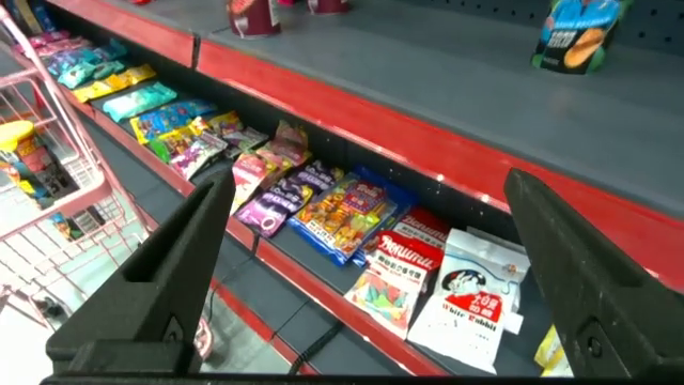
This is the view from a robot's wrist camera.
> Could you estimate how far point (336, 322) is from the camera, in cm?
approx. 104.5 cm
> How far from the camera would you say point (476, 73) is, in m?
approx. 0.385 m
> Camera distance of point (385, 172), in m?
approx. 0.830 m
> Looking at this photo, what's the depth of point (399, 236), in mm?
approx. 697 mm
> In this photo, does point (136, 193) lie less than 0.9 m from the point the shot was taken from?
no
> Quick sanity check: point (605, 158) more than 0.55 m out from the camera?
no
